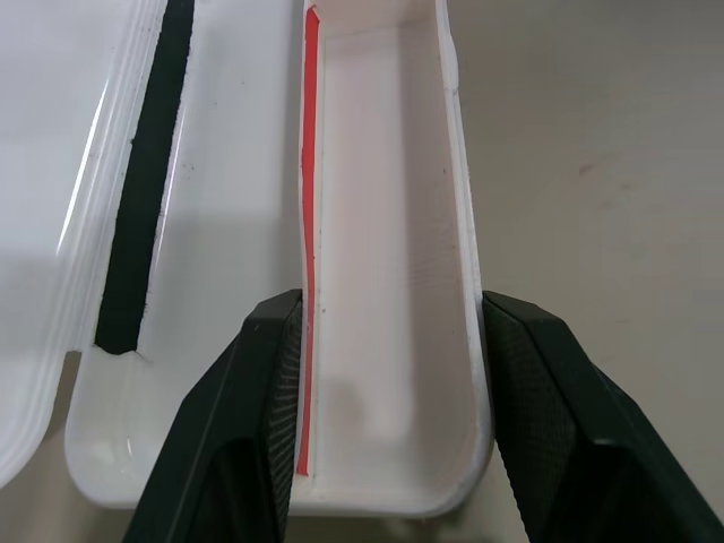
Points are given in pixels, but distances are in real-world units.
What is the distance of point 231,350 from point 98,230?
7.9 centimetres

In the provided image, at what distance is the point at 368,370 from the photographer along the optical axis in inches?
4.30

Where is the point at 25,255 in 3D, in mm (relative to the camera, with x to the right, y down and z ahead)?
(-89, -5, 116)

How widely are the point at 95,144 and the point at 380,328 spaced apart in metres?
0.100

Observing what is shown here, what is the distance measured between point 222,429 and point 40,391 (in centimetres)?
7.6

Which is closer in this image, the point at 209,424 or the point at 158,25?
the point at 209,424

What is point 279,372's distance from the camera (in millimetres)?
71

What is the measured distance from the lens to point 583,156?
0.117 meters

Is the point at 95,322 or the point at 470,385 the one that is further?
the point at 95,322

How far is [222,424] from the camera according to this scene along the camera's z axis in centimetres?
6.2

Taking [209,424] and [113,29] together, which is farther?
[113,29]

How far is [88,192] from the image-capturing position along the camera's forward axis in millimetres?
127

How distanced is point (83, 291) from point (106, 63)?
0.245 feet

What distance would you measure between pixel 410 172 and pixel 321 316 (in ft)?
0.159

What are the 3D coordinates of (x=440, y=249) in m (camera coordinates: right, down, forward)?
(0.020, -0.007, 0.116)

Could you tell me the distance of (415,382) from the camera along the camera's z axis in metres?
0.105

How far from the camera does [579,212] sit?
11.1 cm

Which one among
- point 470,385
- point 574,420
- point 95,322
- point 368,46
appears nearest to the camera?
point 574,420

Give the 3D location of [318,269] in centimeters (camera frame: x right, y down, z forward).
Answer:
(-1.2, -0.1, 12.1)

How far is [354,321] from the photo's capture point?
0.115 meters

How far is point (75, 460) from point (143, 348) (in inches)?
1.16

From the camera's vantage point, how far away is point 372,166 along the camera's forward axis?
0.432 feet

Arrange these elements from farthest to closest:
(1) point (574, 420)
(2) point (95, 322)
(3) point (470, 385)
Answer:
(2) point (95, 322) → (3) point (470, 385) → (1) point (574, 420)
